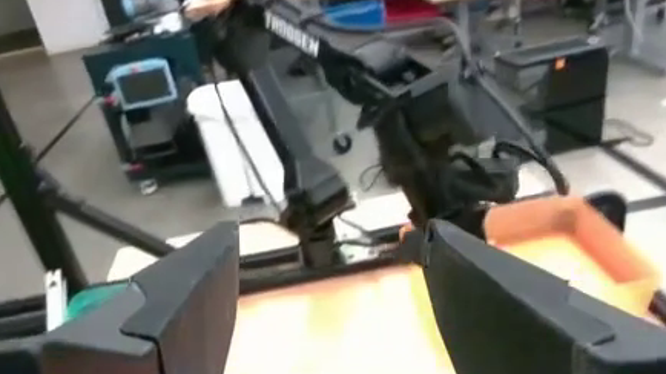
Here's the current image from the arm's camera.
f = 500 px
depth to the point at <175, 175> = 2.89 metres
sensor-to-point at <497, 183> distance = 0.48 metres
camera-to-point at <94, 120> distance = 4.09 metres
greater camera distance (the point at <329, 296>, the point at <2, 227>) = the point at <2, 227>
